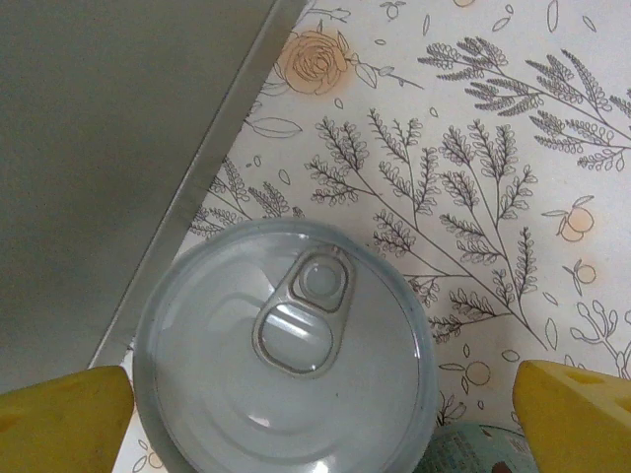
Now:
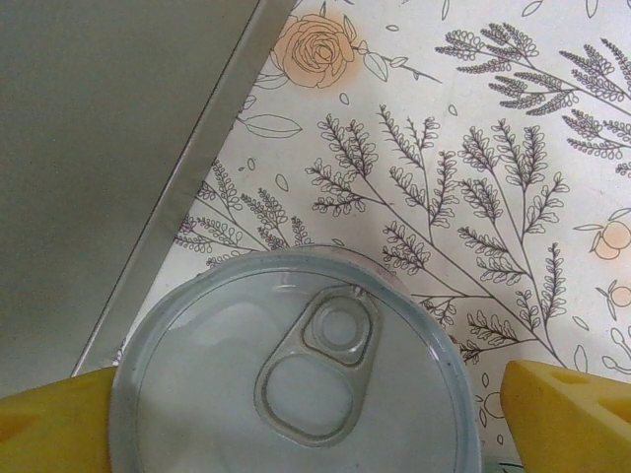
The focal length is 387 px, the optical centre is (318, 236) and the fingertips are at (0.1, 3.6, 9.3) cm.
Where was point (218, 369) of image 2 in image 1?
[222, 317]
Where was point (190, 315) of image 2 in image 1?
[200, 274]
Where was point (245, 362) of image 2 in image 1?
[244, 311]
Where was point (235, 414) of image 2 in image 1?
[236, 353]
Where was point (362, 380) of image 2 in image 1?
[340, 322]
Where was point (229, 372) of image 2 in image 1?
[231, 319]
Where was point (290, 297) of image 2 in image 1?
[281, 256]
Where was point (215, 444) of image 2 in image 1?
[219, 380]
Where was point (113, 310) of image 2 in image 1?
[134, 292]
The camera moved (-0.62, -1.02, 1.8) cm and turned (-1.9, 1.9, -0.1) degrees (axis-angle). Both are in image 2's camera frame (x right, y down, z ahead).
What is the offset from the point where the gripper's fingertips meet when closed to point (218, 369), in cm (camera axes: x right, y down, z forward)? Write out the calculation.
Match in image 1: (222, 317)
Lens distortion: small
Corrected for the turn = (222, 317) rotated by (1.9, -1.9, 0.1) degrees = (209, 304)
Disparity in y = 304 - 369 = -65 px
Pixels from centre = 304 - 236 = 68 px
Depth = (focal length * move down - pixels from centre * move ahead) / disparity = (387 * (-1.02) - 68 * 1.8) / (-65) = (-394.74 - 122.4) / (-65) = -517.14 / (-65) = 8.0 cm
Right of the camera = (x - centre x) * depth / focal length = (218 - 318) * 8.0 / 387 = -2.1 cm
Down from the camera = (y - centre y) * depth / focal length = (369 - 236) * 8.0 / 387 = 2.7 cm
Offset = (right, down, depth) - fingertips = (-2.1, 2.7, 8.0) - (0.1, 3.6, 9.3) = (-2.2, -0.9, -1.3) cm
Between the fingers? maybe
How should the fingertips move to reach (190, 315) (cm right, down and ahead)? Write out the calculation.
Match in image 1: (200, 274)
Lens distortion: small
Corrected for the turn = (200, 274) rotated by (1.9, -1.9, 0.1) degrees = (186, 261)
Disparity in y = 261 - 315 = -54 px
Pixels from centre = 261 - 236 = 25 px
Depth = (focal length * move down - pixels from centre * move ahead) / disparity = (387 * (-1.02) - 25 * 1.8) / (-54) = (-394.74 - 45) / (-54) = -439.74 / (-54) = 8.1 cm
Right of the camera = (x - centre x) * depth / focal length = (190 - 318) * 8.1 / 387 = -2.7 cm
Down from the camera = (y - centre y) * depth / focal length = (315 - 236) * 8.1 / 387 = 1.7 cm
Offset = (right, down, depth) - fingertips = (-2.7, 1.7, 8.1) - (0.1, 3.6, 9.3) = (-2.8, -1.9, -1.2) cm
Between the fingers? no
